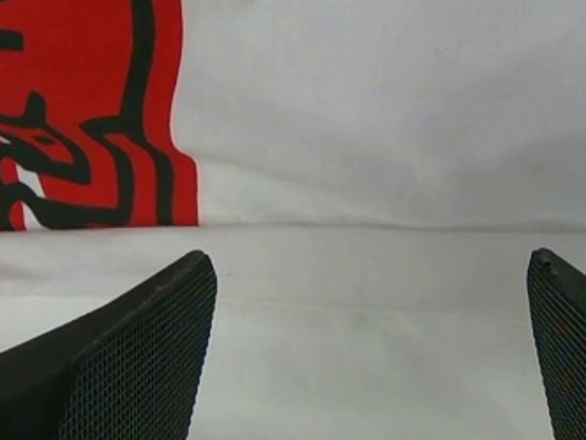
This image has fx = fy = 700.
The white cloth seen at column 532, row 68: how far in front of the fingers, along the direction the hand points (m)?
0.073 meters
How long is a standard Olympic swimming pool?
An Olympic swimming pool is 50 metres long.
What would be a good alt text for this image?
Gripper fingers over white fabric with a red and black print.
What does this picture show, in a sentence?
It shows a close-up of white fabric with a red and black graphic in one corner, seen between the two dark fingers of a gripper.
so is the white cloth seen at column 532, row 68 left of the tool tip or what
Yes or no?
no
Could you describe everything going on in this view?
A pale, whitish fabric with soft folds and creases fills most of the view. A bold red and black printed design shows at the upper left, and two dark, textured gripper fingers reach in from the lower left and right edges.
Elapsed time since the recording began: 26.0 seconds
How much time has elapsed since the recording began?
26.0 seconds have elapsed.
